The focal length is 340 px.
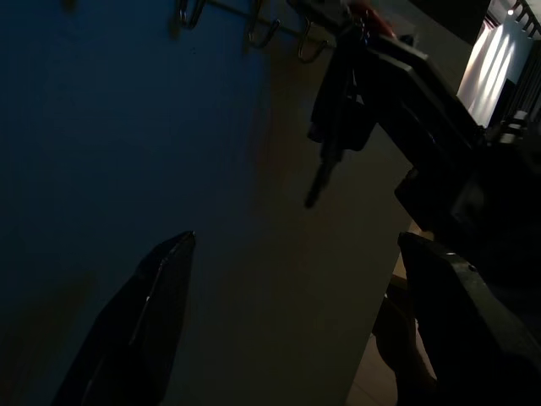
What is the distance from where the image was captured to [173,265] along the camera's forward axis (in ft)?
0.288

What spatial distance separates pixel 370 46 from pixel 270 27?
6.5cm

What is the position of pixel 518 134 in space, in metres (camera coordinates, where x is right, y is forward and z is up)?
(0.100, 0.136, 0.028)

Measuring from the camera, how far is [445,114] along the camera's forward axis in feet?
0.462

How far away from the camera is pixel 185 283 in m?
0.099

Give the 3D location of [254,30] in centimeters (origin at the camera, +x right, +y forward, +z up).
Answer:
(-1.0, 18.4, 9.4)

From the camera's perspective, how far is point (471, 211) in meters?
0.147

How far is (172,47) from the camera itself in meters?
0.160

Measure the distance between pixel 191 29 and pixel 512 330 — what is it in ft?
0.553

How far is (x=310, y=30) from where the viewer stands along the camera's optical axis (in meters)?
0.201

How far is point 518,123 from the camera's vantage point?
0.142 meters

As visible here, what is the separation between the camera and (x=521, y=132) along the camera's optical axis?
0.137m

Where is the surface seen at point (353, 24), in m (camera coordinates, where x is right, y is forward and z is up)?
(0.037, 0.152, 0.080)

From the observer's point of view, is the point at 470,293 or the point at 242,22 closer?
the point at 470,293

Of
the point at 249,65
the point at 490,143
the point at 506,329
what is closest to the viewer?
the point at 506,329

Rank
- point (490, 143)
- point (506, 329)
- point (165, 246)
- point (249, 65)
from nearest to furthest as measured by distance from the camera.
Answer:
1. point (506, 329)
2. point (165, 246)
3. point (490, 143)
4. point (249, 65)

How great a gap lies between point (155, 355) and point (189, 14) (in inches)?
5.99

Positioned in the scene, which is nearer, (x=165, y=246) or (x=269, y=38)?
(x=165, y=246)

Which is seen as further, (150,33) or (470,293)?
(150,33)

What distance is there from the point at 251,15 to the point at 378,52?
0.073 m

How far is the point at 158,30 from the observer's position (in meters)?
0.154

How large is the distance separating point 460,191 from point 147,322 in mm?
137

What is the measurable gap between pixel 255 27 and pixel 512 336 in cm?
17.9
